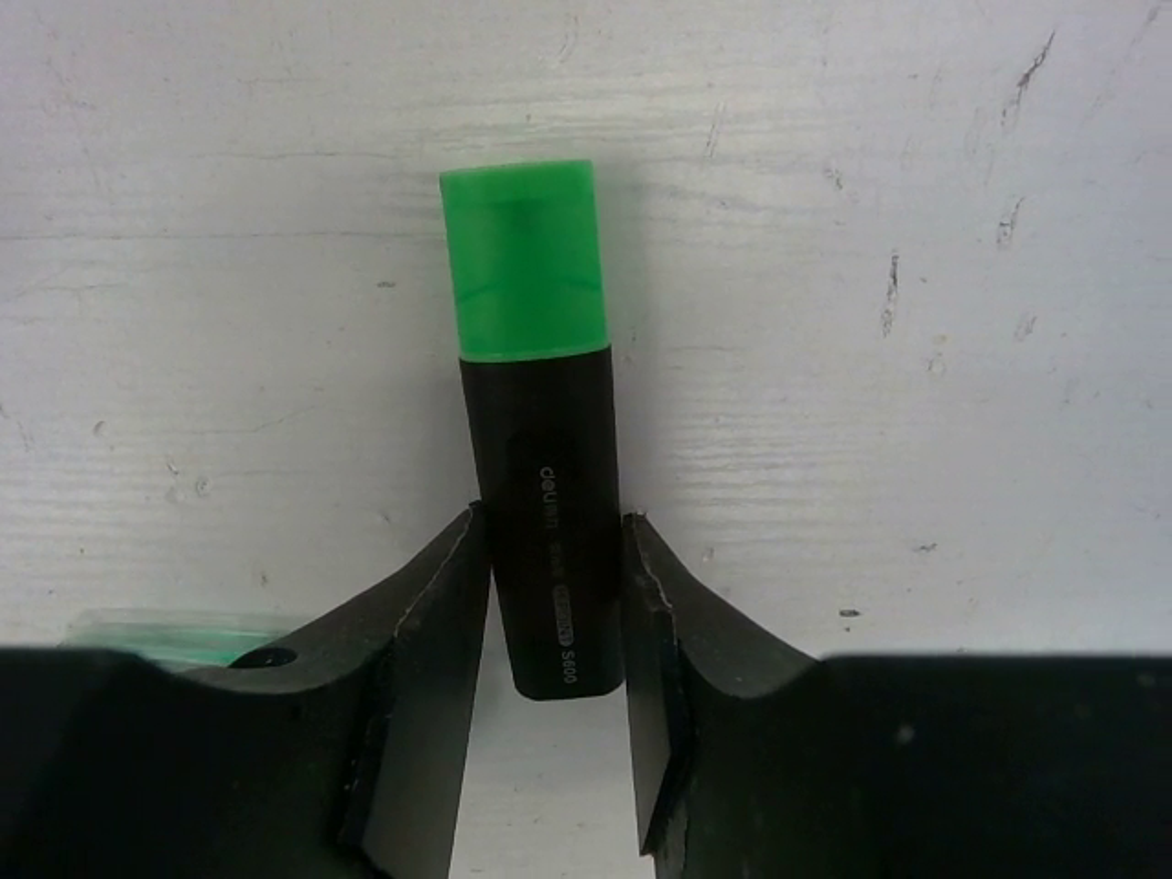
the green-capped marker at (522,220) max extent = 103 mm
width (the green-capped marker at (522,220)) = 26 mm
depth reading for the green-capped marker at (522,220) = 116 mm
